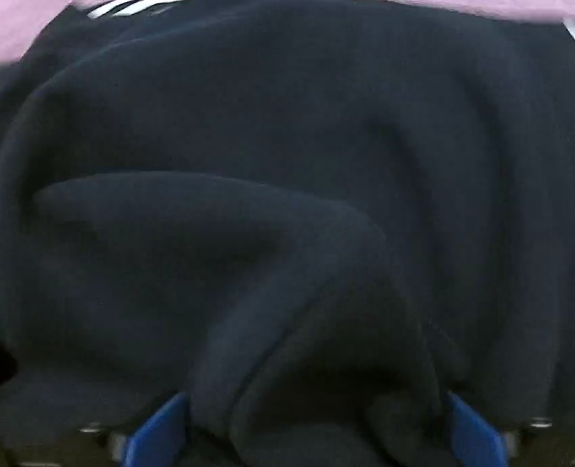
**Question:** If I'm looking through this camera, how far away is point (162, 54)? No need to be exact. Reply in plain English.
**Answer:** From the lens, point (162, 54) is about 175 millimeters away.

**Question:** If I'm looking through this camera, how far away is point (54, 263)? No need to be exact. Reply in plain English.
**Answer:** From the lens, point (54, 263) is about 159 millimeters away.

**Question:** If I'm looking through this camera, how far away is point (91, 372)? No need to be exact. Reply in plain English.
**Answer:** From the lens, point (91, 372) is about 153 millimeters away.

